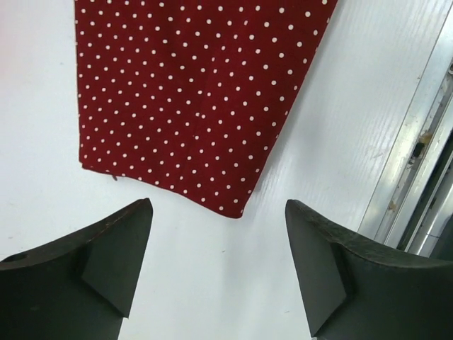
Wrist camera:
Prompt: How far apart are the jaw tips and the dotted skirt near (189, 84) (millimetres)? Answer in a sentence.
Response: The dotted skirt is 127 mm away.

